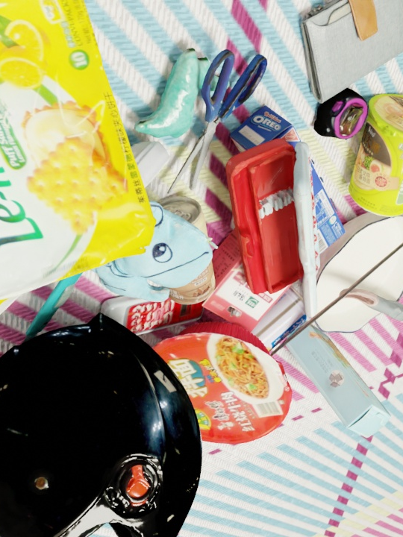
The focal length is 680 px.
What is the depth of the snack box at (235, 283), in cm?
85.1
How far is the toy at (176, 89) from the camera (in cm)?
66.1
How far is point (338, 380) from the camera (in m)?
0.963
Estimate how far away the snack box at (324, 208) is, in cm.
79.5
